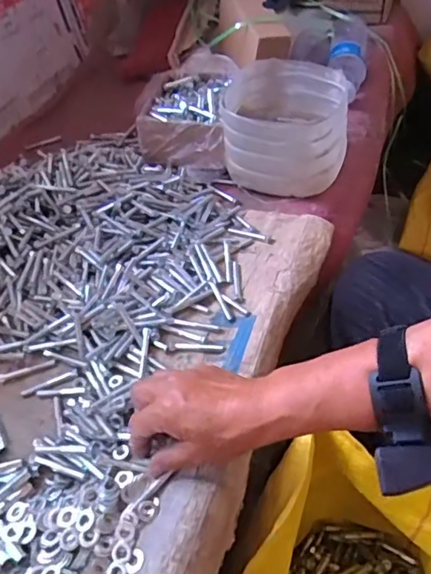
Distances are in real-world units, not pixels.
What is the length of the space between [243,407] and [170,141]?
40.8 cm

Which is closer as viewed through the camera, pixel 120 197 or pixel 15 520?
pixel 15 520

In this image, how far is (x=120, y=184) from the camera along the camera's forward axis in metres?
0.67

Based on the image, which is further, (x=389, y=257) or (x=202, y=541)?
(x=389, y=257)

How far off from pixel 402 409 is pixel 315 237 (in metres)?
0.30

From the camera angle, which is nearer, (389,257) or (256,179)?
(389,257)

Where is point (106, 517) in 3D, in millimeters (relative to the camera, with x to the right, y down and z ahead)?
(-86, 184, 447)

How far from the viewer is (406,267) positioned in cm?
53.0

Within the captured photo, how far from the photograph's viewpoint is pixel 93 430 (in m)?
0.49

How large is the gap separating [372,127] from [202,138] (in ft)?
0.91

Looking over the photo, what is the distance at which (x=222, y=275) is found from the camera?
0.61 metres

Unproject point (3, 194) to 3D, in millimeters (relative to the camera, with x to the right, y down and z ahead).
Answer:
(-261, -117, 665)

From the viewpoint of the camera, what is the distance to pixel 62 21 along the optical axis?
34.78 inches

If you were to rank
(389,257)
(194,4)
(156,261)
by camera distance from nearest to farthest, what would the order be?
1. (389,257)
2. (156,261)
3. (194,4)

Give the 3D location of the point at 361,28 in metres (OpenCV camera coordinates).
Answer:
(0.259, -0.460, 0.877)

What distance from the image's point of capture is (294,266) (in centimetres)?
58.9

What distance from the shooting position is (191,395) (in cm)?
43.1

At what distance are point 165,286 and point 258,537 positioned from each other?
0.871ft

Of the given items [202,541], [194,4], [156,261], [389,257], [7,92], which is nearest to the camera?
[202,541]

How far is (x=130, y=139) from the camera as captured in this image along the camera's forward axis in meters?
0.78

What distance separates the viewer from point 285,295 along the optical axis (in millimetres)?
565

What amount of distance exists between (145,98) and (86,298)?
323mm

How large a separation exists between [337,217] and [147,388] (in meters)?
0.34
